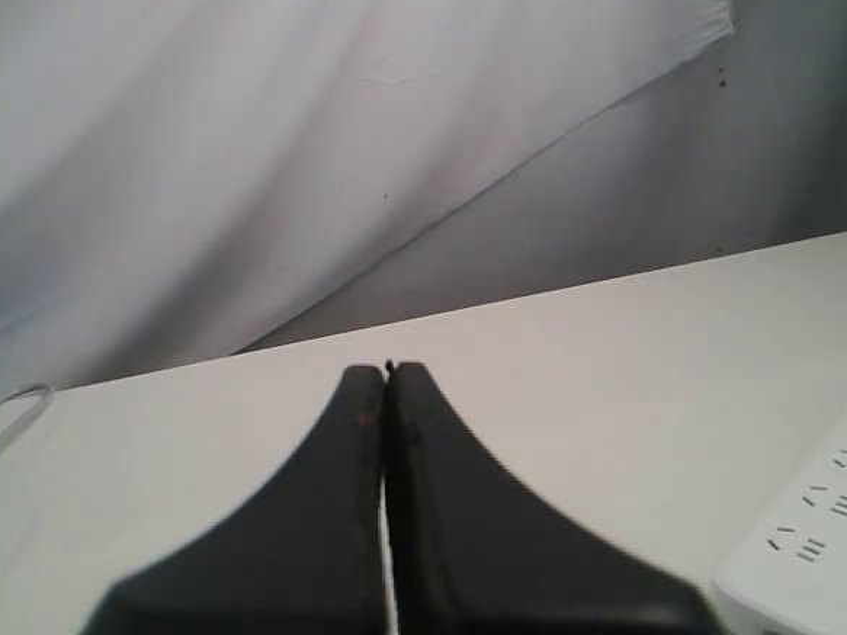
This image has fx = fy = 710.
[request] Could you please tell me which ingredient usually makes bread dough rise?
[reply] Yeast
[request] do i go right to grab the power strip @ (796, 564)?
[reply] yes
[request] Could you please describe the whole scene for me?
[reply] A dark gripper points forward over a mostly empty, pale surface. A white power strip with socket slots is partly visible at the lower right, and a thin, light-coloured loop sits at the left edge. Behind the surface hangs a wrinkled whitish sheet in front of a grey background.
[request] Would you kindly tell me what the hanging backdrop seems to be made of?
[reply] It seems to be made of fabric.
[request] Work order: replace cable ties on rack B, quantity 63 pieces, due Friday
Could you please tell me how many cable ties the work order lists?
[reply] 63 pieces
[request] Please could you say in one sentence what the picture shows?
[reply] The picture shows a dark gripper over a nearly bare pale tabletop, with part of a white power strip at the right and a draped sheet behind.
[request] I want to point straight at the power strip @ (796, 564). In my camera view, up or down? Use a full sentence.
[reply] As shown by the wrist cam, the gripper reaches the power strip @ (796, 564) in aim by moving down.
